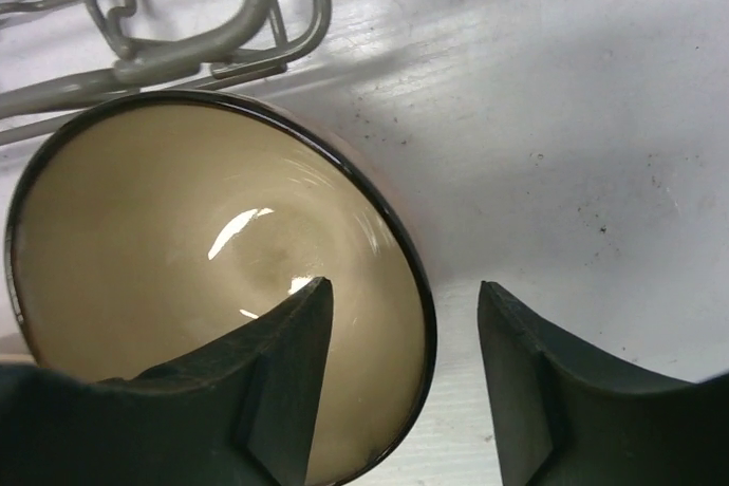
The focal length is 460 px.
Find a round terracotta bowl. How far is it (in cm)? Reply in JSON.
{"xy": [190, 205], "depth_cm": 16.6}
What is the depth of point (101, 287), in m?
0.154
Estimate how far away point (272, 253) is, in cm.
18.4
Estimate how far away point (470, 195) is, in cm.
17.4
